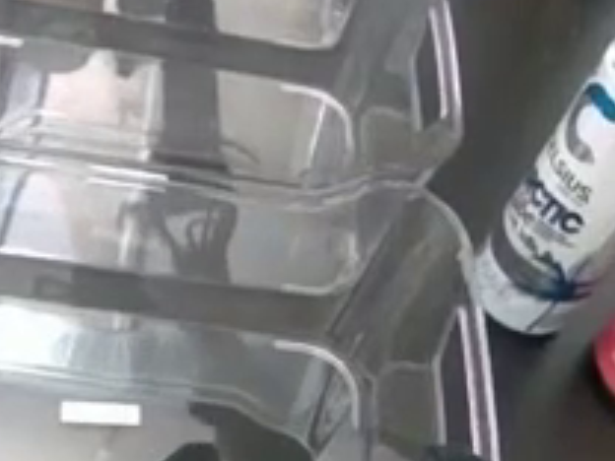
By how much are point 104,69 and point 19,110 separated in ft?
0.19

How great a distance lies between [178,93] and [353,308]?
6.41 inches

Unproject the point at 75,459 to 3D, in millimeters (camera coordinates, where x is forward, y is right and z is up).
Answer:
(377, -94, -93)

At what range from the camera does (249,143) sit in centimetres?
51.1

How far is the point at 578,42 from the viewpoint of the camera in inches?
25.33

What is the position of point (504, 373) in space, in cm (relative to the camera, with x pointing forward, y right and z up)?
(45.8, 9.3, -6.9)

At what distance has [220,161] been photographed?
0.50 meters

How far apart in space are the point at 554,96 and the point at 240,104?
0.656ft

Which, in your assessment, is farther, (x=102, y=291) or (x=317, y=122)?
(x=317, y=122)

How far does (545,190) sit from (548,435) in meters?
0.11

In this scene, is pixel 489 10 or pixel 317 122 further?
pixel 489 10

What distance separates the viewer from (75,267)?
434 mm

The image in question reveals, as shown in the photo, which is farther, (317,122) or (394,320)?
(317,122)

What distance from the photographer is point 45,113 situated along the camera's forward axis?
489 mm

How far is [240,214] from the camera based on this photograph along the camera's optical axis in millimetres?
415

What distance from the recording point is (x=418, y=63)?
447mm

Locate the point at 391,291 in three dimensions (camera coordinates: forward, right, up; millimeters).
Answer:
(411, 35, -26)

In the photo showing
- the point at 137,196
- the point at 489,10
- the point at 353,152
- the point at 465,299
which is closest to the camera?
the point at 465,299

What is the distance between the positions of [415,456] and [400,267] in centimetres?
8.1

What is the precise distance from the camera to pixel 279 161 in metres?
0.51

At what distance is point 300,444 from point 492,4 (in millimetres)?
360

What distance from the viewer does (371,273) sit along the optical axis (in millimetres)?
421

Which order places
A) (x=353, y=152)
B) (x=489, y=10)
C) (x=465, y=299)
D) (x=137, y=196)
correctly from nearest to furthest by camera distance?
(x=465, y=299), (x=137, y=196), (x=353, y=152), (x=489, y=10)
